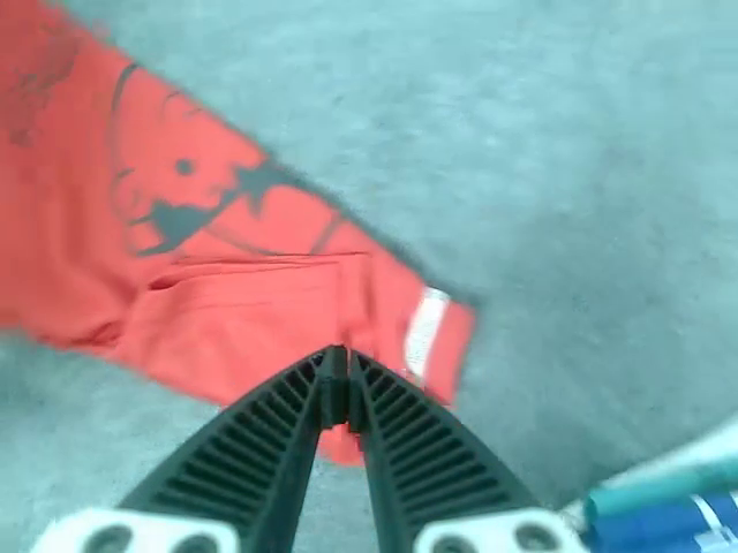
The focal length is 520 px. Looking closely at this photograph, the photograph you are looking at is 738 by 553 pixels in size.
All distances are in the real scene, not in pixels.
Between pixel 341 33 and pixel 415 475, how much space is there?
0.247 meters

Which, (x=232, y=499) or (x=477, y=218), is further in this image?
(x=477, y=218)

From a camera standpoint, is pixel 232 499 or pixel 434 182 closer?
pixel 232 499

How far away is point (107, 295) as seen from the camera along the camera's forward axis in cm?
26.9

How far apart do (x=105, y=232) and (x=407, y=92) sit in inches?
6.81

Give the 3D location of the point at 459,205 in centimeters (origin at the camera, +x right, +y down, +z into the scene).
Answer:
(4.4, -3.9, 28.4)

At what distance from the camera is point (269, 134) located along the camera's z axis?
0.896 ft

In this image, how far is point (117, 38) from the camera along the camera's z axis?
0.263m

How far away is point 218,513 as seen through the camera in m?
0.081

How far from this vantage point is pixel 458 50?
28.1 cm

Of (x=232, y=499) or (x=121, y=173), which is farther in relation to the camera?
(x=121, y=173)

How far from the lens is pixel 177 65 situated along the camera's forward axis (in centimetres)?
26.7

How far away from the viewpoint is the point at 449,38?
0.919 ft

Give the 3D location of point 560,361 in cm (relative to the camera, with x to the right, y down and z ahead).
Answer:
(10.3, 4.8, 29.5)

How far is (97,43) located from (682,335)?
0.354m

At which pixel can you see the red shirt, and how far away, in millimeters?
[231, 277], 272 millimeters

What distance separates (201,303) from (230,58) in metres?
0.128

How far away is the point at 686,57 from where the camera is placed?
0.968 feet
